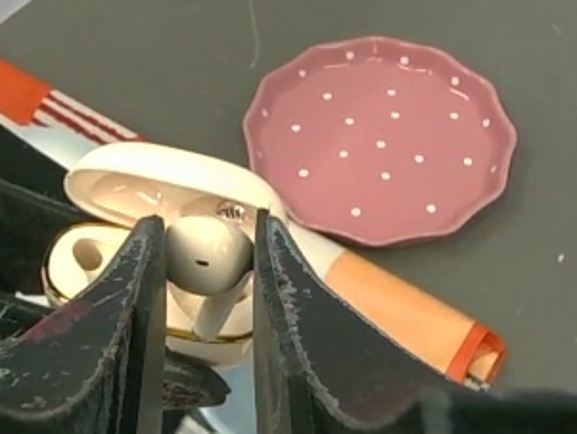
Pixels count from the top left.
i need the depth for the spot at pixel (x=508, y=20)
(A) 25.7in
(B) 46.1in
A
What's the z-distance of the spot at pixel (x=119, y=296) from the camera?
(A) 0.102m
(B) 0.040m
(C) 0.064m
A
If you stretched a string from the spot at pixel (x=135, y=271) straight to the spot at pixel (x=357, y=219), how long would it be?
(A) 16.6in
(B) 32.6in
A
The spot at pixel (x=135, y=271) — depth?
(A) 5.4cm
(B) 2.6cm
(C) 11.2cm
C
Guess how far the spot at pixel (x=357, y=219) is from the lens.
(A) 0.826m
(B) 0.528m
B
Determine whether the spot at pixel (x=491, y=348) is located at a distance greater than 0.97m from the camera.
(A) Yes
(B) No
B
